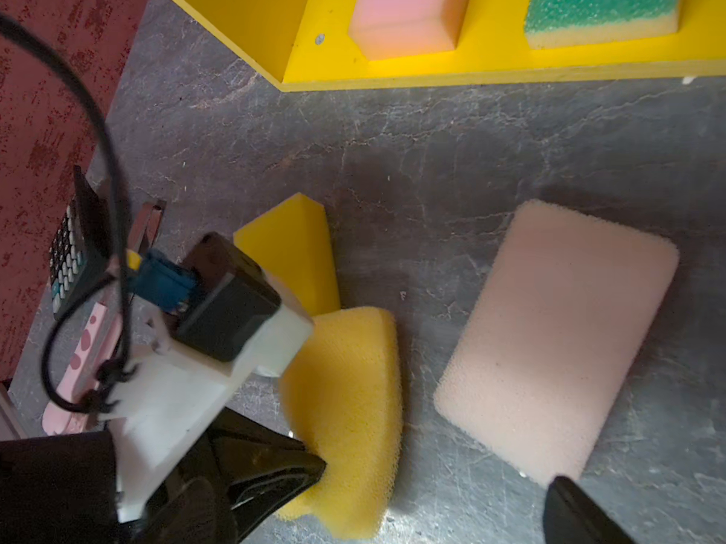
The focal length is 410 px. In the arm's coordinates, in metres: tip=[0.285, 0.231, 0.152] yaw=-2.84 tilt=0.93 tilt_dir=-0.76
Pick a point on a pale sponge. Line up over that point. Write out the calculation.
Pale sponge: pixel (558, 339)
Going straight down, the gripper lands at: (504, 457)
Offset right in the image ≈ 0.029 m
Offset up in the image ≈ 0.047 m
Image right, in the arm's axes = (cos(yaw), sin(yaw)) = (cos(-2.84), sin(-2.84)) = (-0.955, -0.297)
Image up, in the arm's axes = (-sin(yaw), cos(yaw)) = (0.297, -0.955)
Move = offset right * image right + offset up * image up = 0.029 * (-0.955, -0.297) + 0.047 * (0.297, -0.955) = (-0.014, -0.053) m
Goal = tip + move = (0.285, 0.231) + (-0.014, -0.053) = (0.271, 0.178) m
Distance to move = sqrt((-0.014)^2 + (-0.053)^2) = 0.055 m
Lined up already (within 0.02 m)? 0.055 >= 0.02, so no
